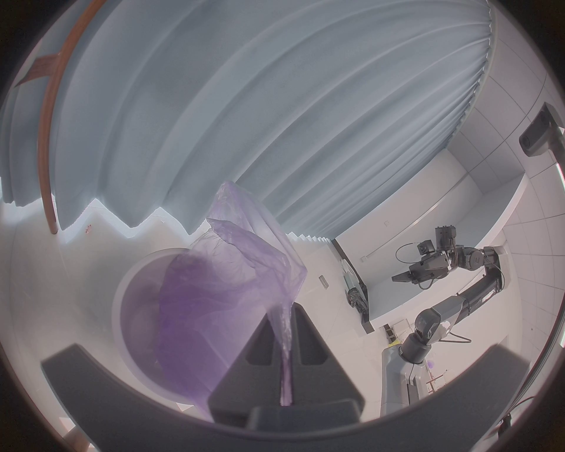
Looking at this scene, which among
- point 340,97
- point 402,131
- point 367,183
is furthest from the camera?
point 367,183

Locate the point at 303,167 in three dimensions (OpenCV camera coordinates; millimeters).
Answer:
(93, -255, 630)

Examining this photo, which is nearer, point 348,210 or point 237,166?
point 237,166

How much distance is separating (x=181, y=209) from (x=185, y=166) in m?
0.14

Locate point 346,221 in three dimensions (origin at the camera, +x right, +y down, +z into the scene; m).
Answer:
(0.777, -0.066, 1.775)

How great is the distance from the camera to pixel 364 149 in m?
0.67

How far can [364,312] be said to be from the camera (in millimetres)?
1427

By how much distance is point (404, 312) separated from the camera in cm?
111.5

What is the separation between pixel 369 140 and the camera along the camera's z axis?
0.57m

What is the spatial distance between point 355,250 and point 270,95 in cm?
238.1

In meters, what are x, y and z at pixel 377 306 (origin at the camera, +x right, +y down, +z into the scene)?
(1.063, 0.888, 1.408)

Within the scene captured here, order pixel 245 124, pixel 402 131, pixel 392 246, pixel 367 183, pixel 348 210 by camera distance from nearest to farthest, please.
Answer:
pixel 245 124 → pixel 402 131 → pixel 367 183 → pixel 348 210 → pixel 392 246

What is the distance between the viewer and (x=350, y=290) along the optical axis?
4.815 ft

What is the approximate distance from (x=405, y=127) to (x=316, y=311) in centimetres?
122.4

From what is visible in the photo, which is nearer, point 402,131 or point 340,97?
point 340,97

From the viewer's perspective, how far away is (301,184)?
2.212ft

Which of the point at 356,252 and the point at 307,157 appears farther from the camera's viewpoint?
the point at 356,252

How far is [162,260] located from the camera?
0.622 feet

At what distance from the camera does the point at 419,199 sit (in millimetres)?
1804

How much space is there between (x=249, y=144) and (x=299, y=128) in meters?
0.20

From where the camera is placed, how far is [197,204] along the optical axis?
0.41m

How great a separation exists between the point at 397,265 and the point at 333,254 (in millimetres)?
1083

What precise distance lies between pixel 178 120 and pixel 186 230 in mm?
351
